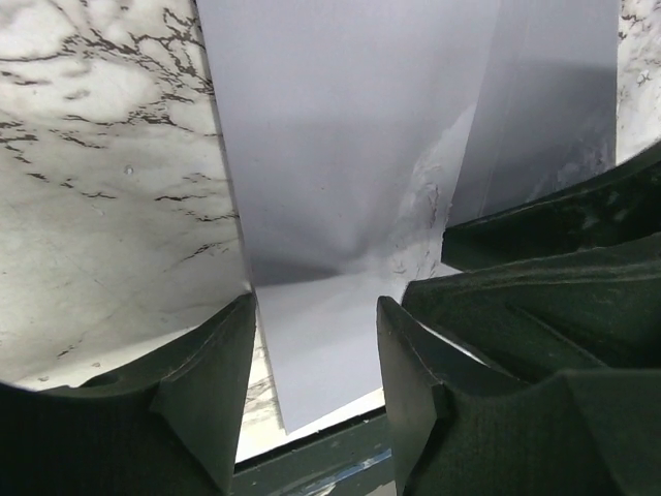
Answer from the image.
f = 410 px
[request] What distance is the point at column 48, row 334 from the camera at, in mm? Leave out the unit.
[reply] 119
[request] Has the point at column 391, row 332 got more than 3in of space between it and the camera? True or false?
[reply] true
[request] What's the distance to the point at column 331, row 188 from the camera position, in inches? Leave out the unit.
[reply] 5.4
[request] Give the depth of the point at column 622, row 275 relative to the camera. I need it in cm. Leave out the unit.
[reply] 10.4
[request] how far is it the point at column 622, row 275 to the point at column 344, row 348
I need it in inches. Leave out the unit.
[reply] 5.0
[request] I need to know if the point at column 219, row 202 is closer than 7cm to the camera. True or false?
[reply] false
